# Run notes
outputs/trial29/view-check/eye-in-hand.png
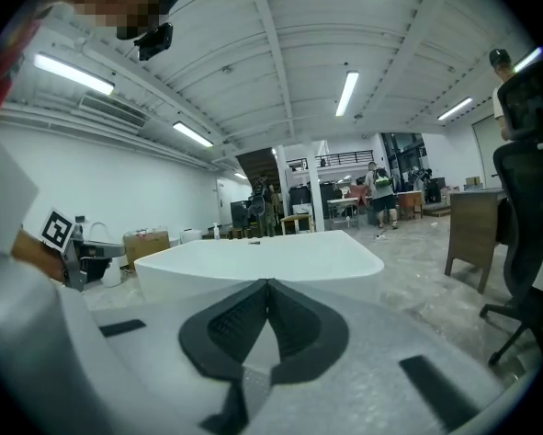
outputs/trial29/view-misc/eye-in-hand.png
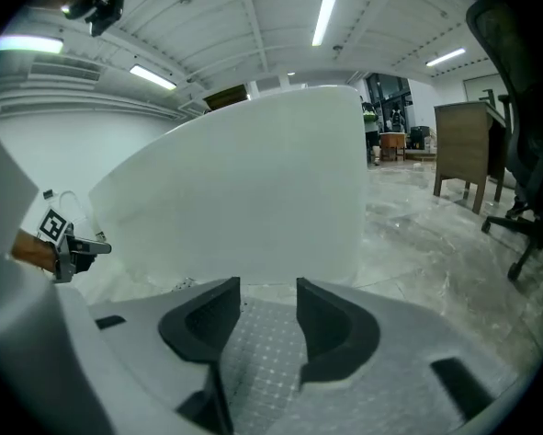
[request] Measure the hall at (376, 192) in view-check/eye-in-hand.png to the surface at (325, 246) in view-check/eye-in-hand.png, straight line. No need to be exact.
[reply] 2.8 meters
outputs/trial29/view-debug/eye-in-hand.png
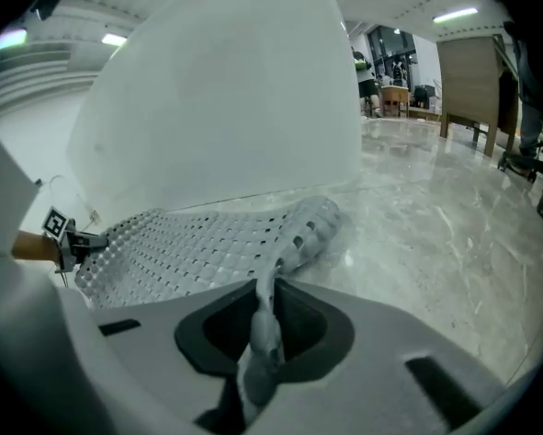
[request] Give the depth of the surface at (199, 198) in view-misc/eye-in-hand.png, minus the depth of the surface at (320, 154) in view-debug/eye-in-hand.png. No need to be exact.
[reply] 0.1 meters
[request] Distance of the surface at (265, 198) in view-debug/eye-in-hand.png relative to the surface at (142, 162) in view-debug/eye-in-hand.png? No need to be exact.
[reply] 0.4 meters
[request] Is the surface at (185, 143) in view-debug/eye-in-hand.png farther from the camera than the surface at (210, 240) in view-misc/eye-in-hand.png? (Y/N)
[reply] N
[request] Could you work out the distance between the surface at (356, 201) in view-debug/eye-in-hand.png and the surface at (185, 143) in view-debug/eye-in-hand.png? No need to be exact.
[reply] 0.4 meters
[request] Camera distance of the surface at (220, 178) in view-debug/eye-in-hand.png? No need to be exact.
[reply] 0.3 meters
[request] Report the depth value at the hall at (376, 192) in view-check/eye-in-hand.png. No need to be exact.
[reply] 2.8 meters
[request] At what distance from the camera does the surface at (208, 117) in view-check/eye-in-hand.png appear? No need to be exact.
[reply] 2.4 meters
